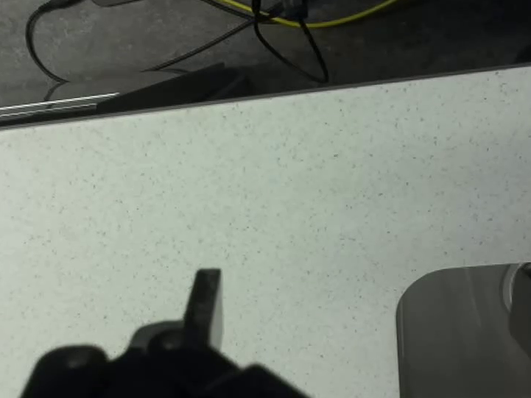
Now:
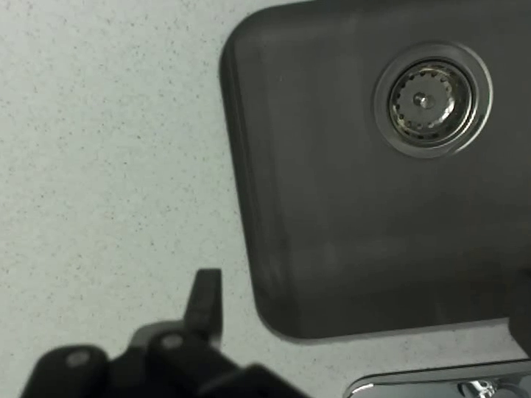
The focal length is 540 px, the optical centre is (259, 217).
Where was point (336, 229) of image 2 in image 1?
[459, 388]
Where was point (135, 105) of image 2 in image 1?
[322, 332]
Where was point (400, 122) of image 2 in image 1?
hidden
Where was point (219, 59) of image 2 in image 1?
[397, 303]
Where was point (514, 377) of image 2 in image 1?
out of view
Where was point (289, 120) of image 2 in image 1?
[425, 297]
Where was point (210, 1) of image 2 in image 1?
[395, 262]
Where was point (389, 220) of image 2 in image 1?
[508, 382]
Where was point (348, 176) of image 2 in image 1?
[474, 344]
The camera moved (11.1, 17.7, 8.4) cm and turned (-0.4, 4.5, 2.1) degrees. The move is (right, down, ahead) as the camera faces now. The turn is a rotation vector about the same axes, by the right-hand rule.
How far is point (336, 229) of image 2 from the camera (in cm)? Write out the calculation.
In image 1: (459, 388)
Lens distortion: small
Corrected for the turn = (459, 388) rotated by (0.4, -4.5, -2.1) degrees = (418, 373)
Parallax in y = 373 - 229 = 144 px
Pixels from centre = 373 - 217 = 156 px
Depth = (focal length · move down - pixels from centre · move ahead) / parallax = (540 · 17.7 - 156 · 8.4) / 144 = (9558 - 1310.4) / 144 = 8247.6 / 144 = 57.3 cm
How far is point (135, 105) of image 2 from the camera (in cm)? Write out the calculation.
In image 1: (322, 332)
Lens distortion: small
Corrected for the turn = (322, 332) rotated by (0.4, -4.5, -2.1) degrees = (283, 326)
Parallax in y = 326 - 105 = 221 px
Pixels from centre = 326 - 217 = 109 px
Depth = (focal length · move down - pixels from centre · move ahead) / parallax = (540 · 17.7 - 109 · 8.4) / 221 = (9558 - 915.6) / 221 = 8642.4 / 221 = 39.1 cm
